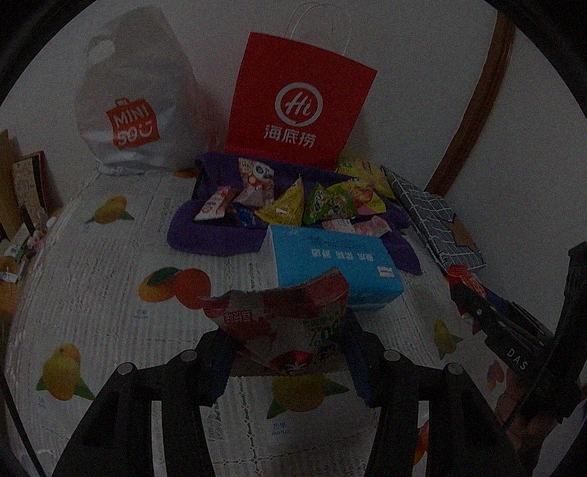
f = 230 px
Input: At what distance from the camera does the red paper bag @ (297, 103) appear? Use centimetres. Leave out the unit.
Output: 32.4
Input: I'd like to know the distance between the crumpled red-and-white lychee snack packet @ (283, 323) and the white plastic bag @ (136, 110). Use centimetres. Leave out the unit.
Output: 37.1
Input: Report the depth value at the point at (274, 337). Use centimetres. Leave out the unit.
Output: 8.6
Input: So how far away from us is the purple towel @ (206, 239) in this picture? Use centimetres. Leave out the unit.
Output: 24.2
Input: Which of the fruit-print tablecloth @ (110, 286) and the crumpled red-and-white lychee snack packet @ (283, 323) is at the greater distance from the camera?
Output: fruit-print tablecloth
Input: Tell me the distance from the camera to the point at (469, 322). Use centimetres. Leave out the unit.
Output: 14.4
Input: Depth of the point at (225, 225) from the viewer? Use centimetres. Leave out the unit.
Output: 26.0
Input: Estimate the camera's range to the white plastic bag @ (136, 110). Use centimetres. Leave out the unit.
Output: 23.2
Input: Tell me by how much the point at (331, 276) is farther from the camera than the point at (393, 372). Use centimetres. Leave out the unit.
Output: 2.5
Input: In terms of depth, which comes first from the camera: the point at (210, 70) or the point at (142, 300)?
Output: point at (142, 300)
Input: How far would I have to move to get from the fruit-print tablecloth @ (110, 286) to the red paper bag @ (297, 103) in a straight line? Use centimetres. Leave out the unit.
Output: 38.7
